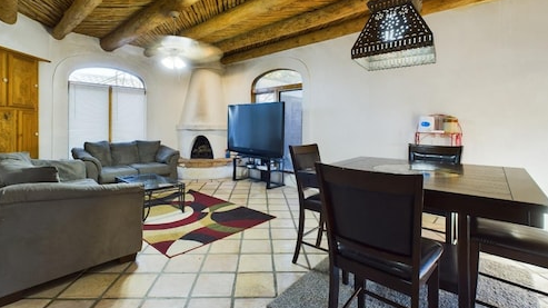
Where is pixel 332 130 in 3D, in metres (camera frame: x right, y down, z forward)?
(0.95, -0.38, 4.67)

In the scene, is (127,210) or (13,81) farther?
(13,81)

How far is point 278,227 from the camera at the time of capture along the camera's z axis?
10.6 ft

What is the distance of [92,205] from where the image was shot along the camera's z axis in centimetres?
197

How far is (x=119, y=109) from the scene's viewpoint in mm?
5608

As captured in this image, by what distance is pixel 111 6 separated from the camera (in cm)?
375

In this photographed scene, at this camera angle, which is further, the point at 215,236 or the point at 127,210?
the point at 215,236

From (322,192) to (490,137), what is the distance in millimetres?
3057

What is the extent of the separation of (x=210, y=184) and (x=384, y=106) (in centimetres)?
342

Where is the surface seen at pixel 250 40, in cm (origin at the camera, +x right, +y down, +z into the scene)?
(-42, -198, 494)

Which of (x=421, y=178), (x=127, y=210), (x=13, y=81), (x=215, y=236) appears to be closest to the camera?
(x=421, y=178)

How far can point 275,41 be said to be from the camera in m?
5.34

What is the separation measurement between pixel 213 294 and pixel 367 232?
1.23m

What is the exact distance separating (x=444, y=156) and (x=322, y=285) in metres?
1.75

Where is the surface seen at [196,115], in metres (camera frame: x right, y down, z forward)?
(-1.74, -0.86, 6.17)

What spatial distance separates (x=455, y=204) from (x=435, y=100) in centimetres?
271

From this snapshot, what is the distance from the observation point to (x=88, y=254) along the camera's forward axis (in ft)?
6.56

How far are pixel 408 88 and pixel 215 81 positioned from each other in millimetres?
4093

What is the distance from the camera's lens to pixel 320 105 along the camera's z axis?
480cm

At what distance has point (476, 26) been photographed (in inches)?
134

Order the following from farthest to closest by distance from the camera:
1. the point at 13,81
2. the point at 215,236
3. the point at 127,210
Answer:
the point at 13,81 > the point at 215,236 > the point at 127,210

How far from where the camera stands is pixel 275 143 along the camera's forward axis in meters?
5.03
